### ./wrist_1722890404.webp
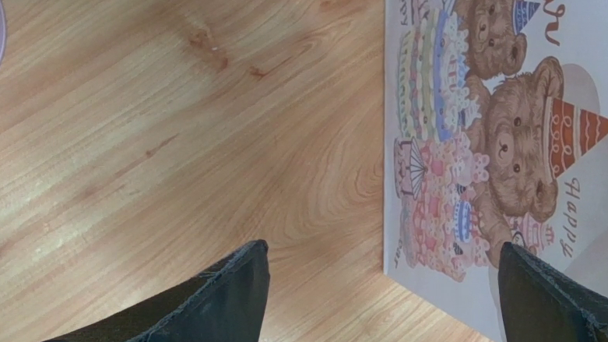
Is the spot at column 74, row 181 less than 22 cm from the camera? Nope
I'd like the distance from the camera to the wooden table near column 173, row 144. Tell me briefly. 30.4 cm.
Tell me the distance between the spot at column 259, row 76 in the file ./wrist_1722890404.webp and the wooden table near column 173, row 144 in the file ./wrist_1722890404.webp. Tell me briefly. It comes to 6.3 cm.
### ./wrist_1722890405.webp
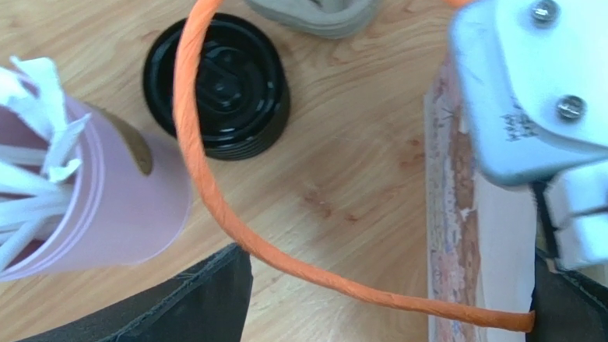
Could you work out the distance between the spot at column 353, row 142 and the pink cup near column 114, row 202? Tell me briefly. It's about 18.4 cm.
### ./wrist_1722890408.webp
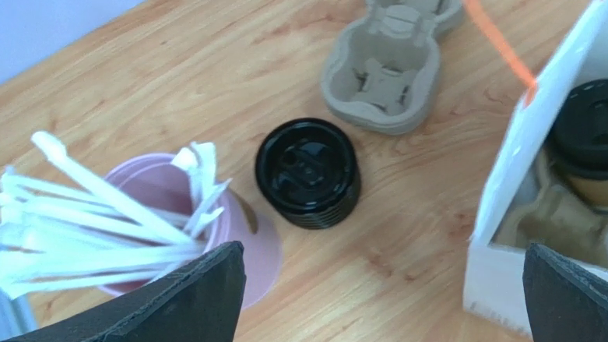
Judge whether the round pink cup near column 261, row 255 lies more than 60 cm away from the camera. Nope
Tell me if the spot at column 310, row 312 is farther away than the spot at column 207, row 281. Yep
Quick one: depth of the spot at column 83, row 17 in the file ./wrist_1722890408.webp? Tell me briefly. It's 63.1 cm away.
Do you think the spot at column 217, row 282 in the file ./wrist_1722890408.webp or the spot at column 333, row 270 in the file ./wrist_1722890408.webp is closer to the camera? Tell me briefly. The spot at column 217, row 282 in the file ./wrist_1722890408.webp is closest.
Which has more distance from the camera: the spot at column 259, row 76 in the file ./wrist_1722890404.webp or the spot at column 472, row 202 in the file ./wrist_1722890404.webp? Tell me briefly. The spot at column 259, row 76 in the file ./wrist_1722890404.webp, it's more distant.
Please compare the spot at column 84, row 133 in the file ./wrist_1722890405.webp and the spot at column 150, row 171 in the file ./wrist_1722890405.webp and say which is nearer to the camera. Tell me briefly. The spot at column 84, row 133 in the file ./wrist_1722890405.webp is closest.
